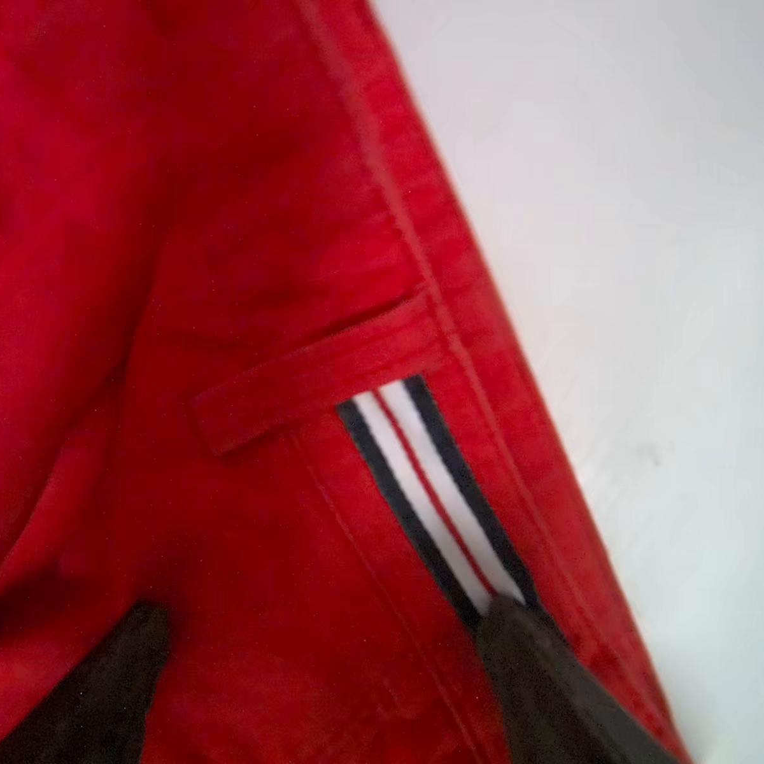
the red cloth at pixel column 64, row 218 relative offset (hand frame): 5 centimetres to the left / 7 centimetres up / 3 centimetres forward
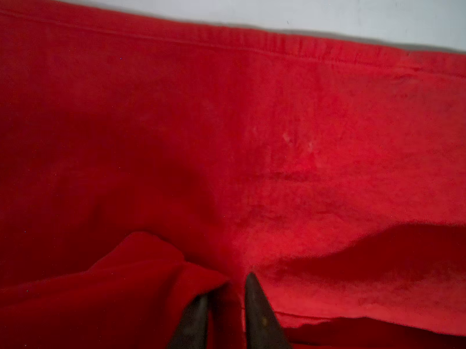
the red cloth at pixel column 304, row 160 relative offset (hand frame): 6 centimetres to the right / 3 centimetres up / 7 centimetres forward
